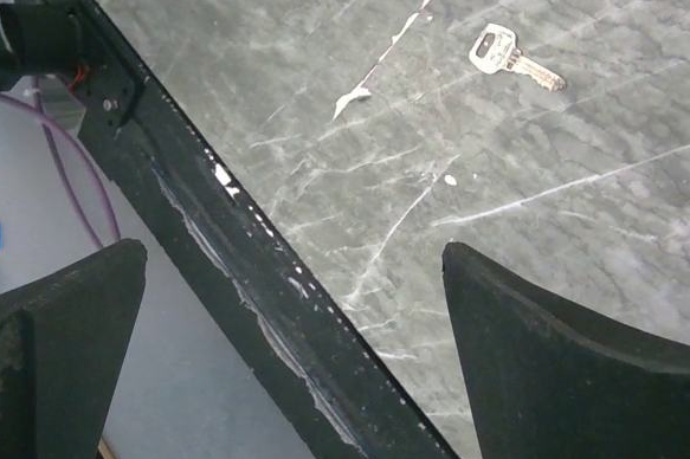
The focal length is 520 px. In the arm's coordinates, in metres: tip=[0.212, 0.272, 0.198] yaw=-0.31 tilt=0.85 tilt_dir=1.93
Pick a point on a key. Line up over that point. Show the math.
Key: pixel (495, 55)
Spot straight below the gripper: (490, 155)
Error right in the image ≈ -0.001 m
Error up in the image ≈ 0.056 m
Image right, in the arm's axes = (cos(yaw), sin(yaw)) = (cos(-0.31), sin(-0.31)) = (0.952, -0.305)
Image up, in the arm's axes = (-sin(yaw), cos(yaw)) = (0.305, 0.952)
Move = error right × image right + error up × image up = -0.001 × (0.952, -0.305) + 0.056 × (0.305, 0.952) = (0.016, 0.054) m
New position = tip + move = (0.212, 0.272) + (0.016, 0.054) = (0.228, 0.326) m
Distance to move = √(0.016² + 0.054²) = 0.056 m
Lined up before the move (within 0.02 m)? 0.056 ≥ 0.02, so no
